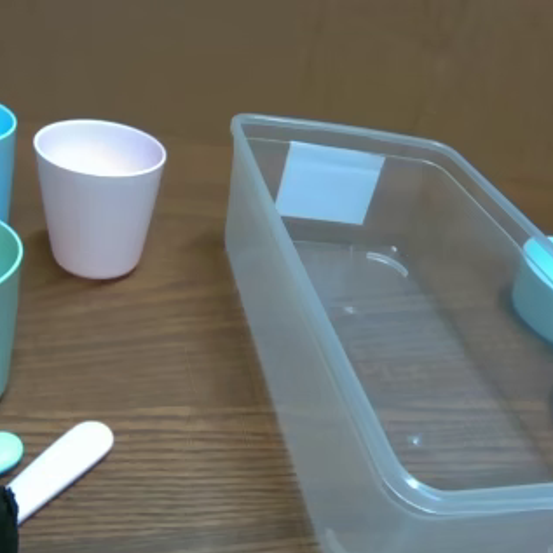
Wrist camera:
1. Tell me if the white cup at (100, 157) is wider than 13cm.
Nope.
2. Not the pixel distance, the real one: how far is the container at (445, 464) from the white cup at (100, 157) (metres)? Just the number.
0.291
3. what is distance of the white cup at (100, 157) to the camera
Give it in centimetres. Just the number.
37.3
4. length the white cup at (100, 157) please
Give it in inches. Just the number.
4.0
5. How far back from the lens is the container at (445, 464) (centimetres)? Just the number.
32.7
